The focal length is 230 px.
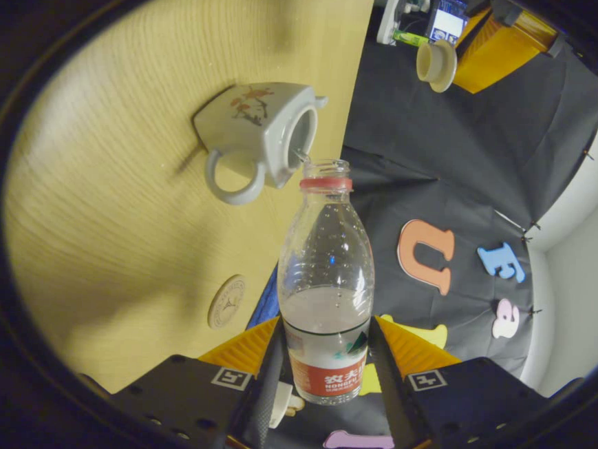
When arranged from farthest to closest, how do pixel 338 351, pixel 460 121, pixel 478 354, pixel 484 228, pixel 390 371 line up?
pixel 484 228
pixel 460 121
pixel 478 354
pixel 338 351
pixel 390 371

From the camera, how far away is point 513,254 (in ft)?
2.815

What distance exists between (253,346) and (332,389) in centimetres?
6.7

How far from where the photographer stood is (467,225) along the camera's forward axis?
920 millimetres

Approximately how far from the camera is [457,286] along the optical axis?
28.37 inches

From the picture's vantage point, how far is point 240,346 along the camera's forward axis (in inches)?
3.81

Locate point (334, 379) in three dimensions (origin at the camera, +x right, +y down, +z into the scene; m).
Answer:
(0.017, 0.110, 0.104)

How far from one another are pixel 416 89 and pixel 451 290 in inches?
41.27

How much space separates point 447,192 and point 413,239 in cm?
49.6

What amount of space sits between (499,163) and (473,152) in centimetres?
19.4

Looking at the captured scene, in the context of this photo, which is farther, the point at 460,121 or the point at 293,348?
the point at 460,121

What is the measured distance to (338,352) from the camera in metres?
0.102

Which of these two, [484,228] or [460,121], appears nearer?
[460,121]

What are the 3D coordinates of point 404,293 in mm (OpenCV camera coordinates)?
(376, 287, 694)

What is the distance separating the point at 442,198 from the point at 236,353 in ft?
4.017

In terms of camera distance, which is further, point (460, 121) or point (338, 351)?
point (460, 121)

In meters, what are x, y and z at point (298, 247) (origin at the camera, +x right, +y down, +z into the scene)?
(0.000, 0.013, 0.110)

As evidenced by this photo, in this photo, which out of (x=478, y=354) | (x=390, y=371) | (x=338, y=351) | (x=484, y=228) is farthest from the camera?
(x=484, y=228)

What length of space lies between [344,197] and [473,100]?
1317mm

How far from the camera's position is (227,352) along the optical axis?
0.089 m

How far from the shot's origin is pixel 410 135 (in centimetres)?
81.3

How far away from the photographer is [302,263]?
10.7cm

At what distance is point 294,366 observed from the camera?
0.385 feet
